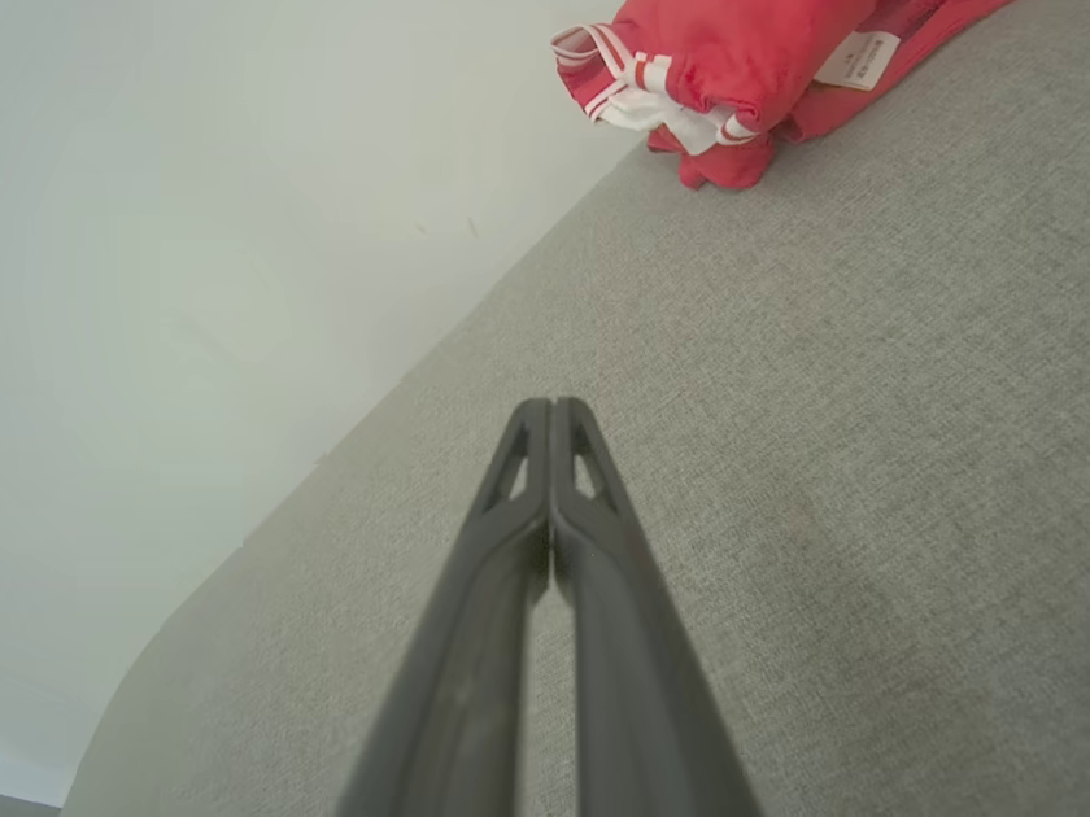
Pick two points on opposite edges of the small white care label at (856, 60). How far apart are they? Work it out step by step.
Physical size ≈ 2.2 cm
Edge pixels: (842, 86), (873, 32)
Size in the image = sqrt((873 - 842)^2 + (86 - 32)^2) = 62 px
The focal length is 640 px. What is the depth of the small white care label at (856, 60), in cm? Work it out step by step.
Distance = focal length * physical size / size in the image = 640 * 2.2 / 62 = 22.7 cm
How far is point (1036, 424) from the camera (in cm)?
13.8
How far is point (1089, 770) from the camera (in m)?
0.10
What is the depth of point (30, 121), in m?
0.48
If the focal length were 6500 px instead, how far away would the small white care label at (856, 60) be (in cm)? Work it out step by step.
Distance = focal length * physical size / size in the image = 6500 * 2.2 / 62 = 230.6 cm
